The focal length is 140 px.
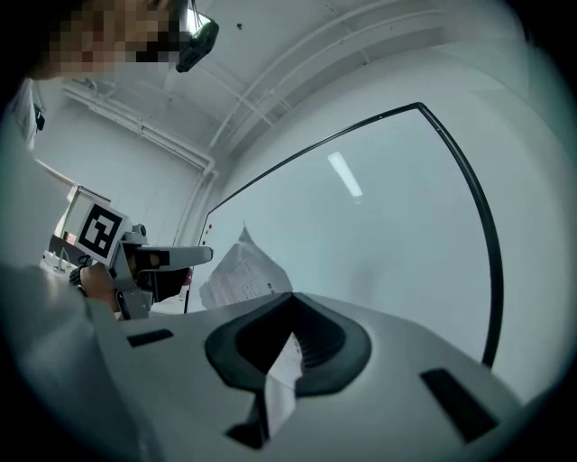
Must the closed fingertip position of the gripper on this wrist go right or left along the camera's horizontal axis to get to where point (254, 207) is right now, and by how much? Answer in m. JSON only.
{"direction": "left", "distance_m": 0.109}

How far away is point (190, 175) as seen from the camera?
184.1cm

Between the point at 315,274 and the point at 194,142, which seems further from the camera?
the point at 194,142

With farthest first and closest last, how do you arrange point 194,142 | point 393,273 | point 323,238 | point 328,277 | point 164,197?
1. point 194,142
2. point 164,197
3. point 323,238
4. point 328,277
5. point 393,273

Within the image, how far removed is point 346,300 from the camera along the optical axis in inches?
6.51

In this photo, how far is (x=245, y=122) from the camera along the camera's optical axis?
161.4 centimetres

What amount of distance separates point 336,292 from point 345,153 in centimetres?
26.4

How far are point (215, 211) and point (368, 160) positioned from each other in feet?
2.675

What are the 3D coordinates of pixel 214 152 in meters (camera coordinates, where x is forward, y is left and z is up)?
(2.120, 1.394, 1.391)

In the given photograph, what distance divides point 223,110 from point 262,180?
2442 millimetres

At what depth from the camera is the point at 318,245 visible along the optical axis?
0.228 metres

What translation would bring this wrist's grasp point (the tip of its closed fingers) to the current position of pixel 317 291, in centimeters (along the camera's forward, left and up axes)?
(9.3, -5.0, -4.6)

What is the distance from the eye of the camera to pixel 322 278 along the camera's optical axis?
202 mm

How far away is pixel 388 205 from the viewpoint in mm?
171

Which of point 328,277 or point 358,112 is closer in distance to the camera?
point 328,277

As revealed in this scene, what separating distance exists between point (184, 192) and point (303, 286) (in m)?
2.358

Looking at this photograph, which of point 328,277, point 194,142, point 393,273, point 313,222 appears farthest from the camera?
point 194,142

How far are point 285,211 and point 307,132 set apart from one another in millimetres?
1010

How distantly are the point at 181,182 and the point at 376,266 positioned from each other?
2.523m

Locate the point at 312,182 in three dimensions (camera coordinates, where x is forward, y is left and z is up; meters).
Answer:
(0.292, -0.050, 0.102)

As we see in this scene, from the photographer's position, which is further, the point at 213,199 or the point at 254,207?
the point at 213,199

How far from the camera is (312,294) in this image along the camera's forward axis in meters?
0.202

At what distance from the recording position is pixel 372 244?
0.554 ft

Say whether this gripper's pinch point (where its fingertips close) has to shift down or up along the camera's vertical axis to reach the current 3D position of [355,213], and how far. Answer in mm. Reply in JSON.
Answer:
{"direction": "up", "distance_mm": 77}

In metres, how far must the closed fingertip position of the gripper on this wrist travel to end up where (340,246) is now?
0.128

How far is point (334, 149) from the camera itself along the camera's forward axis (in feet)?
0.911

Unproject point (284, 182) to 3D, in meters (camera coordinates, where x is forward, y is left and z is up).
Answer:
(0.366, 0.016, 0.128)
